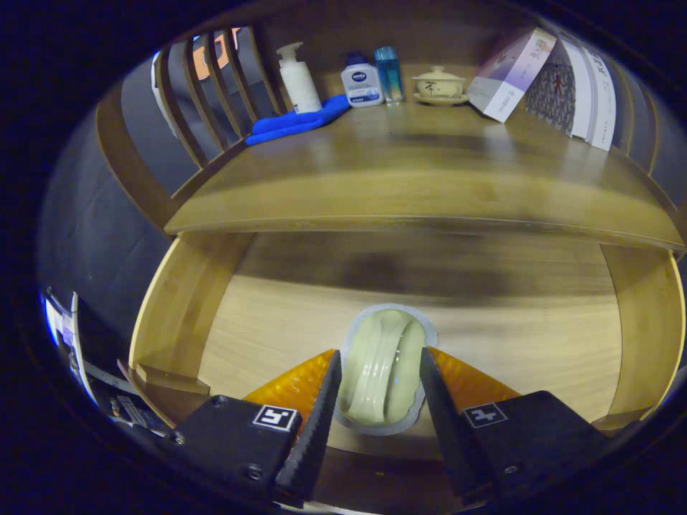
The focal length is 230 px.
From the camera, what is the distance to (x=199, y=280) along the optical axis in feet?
0.77

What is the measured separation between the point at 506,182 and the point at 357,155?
4.58 inches

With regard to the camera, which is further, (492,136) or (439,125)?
(439,125)

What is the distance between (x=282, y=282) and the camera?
10.38 inches

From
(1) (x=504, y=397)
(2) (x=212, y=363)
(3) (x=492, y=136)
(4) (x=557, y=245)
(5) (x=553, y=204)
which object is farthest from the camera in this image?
(2) (x=212, y=363)

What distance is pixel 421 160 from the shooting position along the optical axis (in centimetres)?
14.3

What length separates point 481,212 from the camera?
9.9 centimetres

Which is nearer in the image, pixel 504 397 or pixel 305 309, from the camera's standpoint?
pixel 504 397

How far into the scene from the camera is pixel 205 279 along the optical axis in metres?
0.24

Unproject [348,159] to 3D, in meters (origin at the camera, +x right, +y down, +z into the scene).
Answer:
(0.002, -0.091, 0.170)

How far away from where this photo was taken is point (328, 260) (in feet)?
0.86

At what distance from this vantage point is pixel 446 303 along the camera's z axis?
193 millimetres

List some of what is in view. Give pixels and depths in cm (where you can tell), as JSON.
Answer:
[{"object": "pale green sealed packet", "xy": [383, 365]}, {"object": "countertop", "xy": [416, 179], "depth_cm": 12.9}, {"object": "drawer", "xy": [645, 315]}]

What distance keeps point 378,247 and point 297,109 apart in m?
0.29

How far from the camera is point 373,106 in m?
0.31

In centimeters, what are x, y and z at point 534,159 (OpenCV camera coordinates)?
(14.7, -9.4, 11.8)

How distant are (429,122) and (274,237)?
0.853ft

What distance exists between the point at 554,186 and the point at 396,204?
0.368 feet
